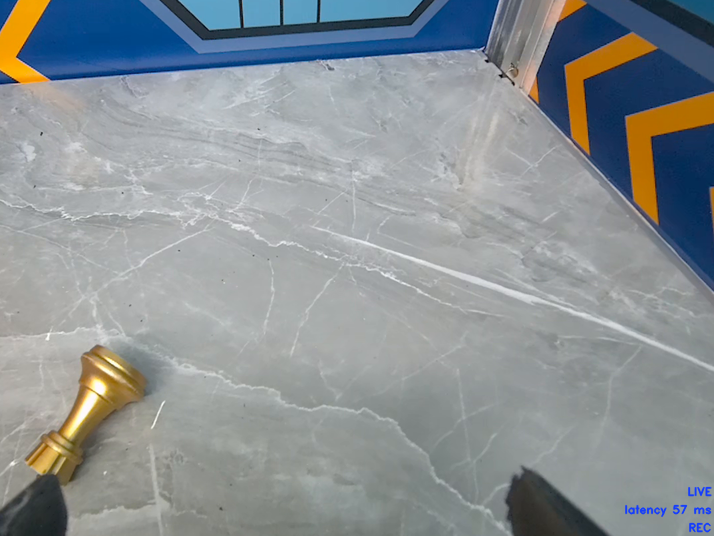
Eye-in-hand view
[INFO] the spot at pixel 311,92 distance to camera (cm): 36.1
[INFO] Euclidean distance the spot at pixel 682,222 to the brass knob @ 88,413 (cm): 38.9
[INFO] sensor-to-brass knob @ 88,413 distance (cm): 16.4
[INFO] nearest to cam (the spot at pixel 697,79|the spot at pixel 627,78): spot at pixel 697,79
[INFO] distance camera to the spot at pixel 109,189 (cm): 26.6
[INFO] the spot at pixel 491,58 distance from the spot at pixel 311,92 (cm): 22.2
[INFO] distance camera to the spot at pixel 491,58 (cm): 47.9
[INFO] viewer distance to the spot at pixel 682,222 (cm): 35.4
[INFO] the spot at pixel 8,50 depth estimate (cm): 34.8
